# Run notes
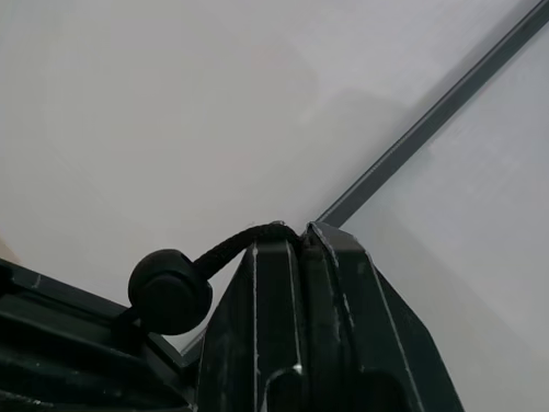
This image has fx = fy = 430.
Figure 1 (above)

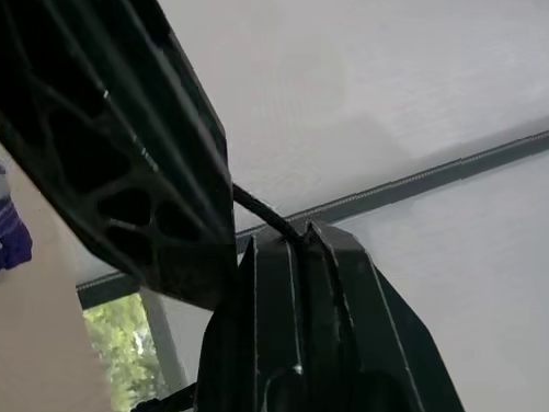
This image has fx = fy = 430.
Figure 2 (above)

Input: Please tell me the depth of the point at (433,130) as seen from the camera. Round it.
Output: 69 centimeters
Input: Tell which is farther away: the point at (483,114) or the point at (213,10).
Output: the point at (483,114)
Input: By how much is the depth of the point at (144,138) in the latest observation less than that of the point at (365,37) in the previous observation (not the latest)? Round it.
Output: 60 centimeters
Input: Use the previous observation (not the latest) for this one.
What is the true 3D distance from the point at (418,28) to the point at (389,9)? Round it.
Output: 6 centimeters
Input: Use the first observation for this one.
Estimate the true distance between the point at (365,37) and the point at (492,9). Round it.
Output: 21 centimeters
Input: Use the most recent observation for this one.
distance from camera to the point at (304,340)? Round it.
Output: 6 centimeters
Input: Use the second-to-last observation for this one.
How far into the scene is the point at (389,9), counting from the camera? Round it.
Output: 66 centimeters
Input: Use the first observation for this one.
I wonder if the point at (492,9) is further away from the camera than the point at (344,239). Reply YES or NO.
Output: YES
